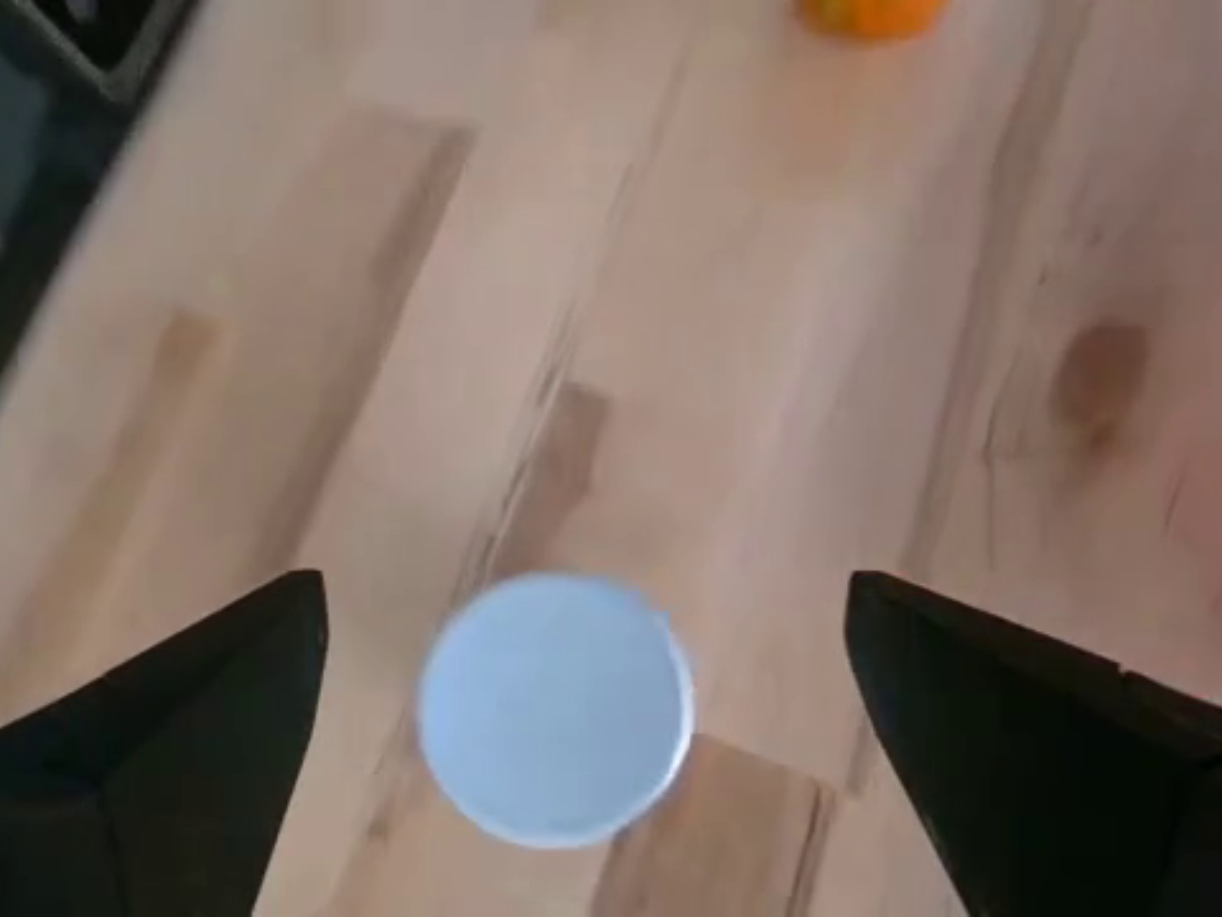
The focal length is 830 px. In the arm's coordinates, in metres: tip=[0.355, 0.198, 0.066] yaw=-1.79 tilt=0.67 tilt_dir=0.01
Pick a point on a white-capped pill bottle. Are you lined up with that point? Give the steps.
White-capped pill bottle: pixel (553, 706)
Going straight down, the gripper lands at: (603, 602)
Error right in the image ≈ -0.007 m
Error up in the image ≈ -0.014 m
Image right, in the arm's axes = (cos(yaw), sin(yaw)) = (cos(-1.79), sin(-1.79)) = (-0.217, -0.976)
Image up, in the arm's axes = (-sin(yaw), cos(yaw)) = (0.976, -0.217)
Move = error right · image right + error up · image up = -0.007 · (-0.217, -0.976) + (-0.014) · (0.976, -0.217) = (-0.012, 0.010) m
New position = tip + move = (0.355, 0.198) + (-0.012, 0.010) = (0.343, 0.208) m
Distance to move = √((-0.012)² + 0.010²) = 0.016 m
Lined up (within 0.02 m)? 0.016 < 0.02, so yes
